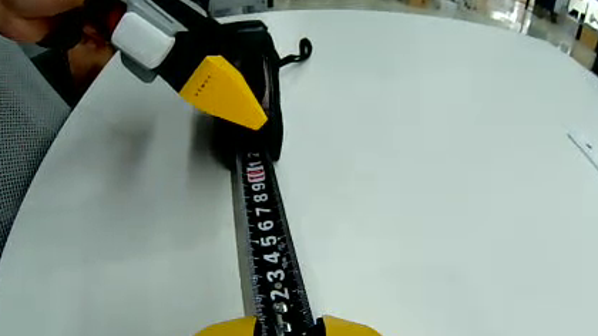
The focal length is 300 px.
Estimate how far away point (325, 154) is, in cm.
21.9
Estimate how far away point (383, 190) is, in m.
0.194
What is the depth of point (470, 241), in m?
0.162
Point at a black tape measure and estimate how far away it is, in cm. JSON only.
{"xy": [275, 286], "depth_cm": 12.4}
